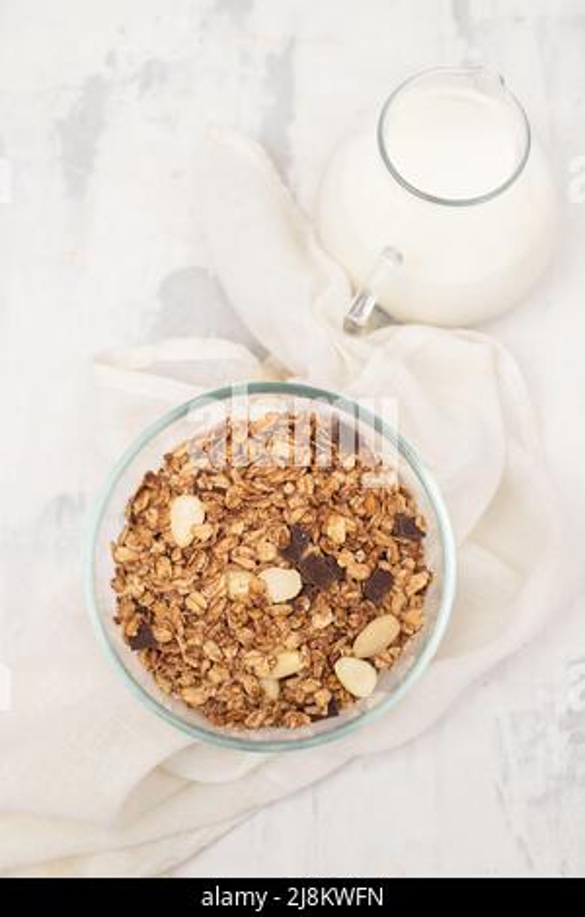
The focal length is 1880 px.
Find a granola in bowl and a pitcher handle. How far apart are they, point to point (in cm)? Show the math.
Granola in bowl: at (272, 572), depth ≈ 77.9 cm
Pitcher handle: at (371, 291), depth ≈ 82.4 cm
Gap across the image ≈ 12.8 cm
Depth gap = 82.4 - 77.9 = 4.5 cm
Straight-line distance = sqrt(gap across the image^2 + depth gap^2) = sqrt(12.8^2 + 4.5^2) = 13.6 cm
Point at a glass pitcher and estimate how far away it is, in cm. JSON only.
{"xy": [441, 201], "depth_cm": 78.9}
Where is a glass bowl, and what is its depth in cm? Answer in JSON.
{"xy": [203, 422], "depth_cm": 82.8}
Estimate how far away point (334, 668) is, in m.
0.790
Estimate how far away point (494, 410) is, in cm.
85.1
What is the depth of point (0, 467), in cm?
87.3
